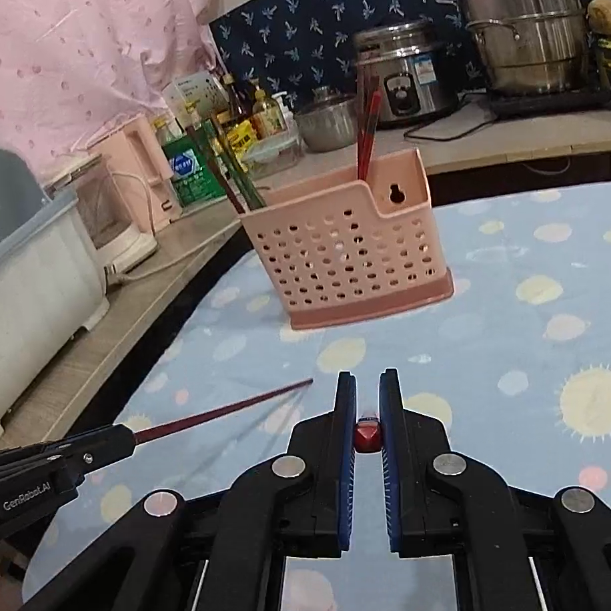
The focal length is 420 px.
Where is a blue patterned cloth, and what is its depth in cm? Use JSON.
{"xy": [289, 38], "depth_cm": 114.5}
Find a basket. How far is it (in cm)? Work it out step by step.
Position in the image: (345, 249)
Endpoints: (266, 270), (434, 221)
Size in pixels = √((434 − 266)² + (270 − 221)²) = 175 px
True size ≈ 17.9 cm
Distance from the camera = focal length × true size / size in pixels = 420 × 17.9 / 175 = 43.0 cm
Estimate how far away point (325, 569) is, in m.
0.222
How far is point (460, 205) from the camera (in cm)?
59.7
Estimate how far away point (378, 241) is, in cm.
39.1
